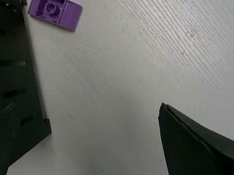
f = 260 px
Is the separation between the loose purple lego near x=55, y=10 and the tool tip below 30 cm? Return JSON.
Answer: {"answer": true}
